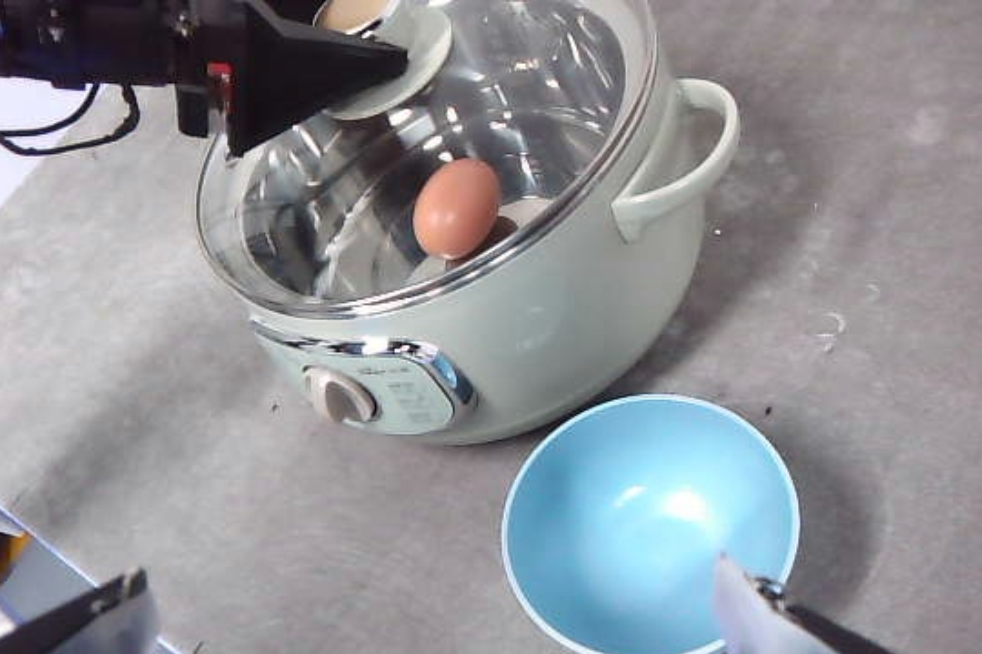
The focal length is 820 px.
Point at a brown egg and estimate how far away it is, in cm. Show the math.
Pixel: (459, 208)
Opposite edges: (440, 258), (473, 158)
Apparent size = √((473 - 440)² + (258 - 158)²) = 105 px
Actual size ≈ 5.7 cm
Distance = focal length · actual size / apparent size = 820 · 5.7 / 105 = 44.5 cm
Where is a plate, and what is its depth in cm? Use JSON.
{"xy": [650, 529], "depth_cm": 37.8}
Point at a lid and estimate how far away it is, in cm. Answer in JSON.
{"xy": [537, 109], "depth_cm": 44.2}
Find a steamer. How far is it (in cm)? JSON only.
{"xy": [555, 327], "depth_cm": 35.8}
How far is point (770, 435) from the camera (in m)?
0.390
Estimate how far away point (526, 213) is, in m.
0.475
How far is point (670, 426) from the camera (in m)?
0.362
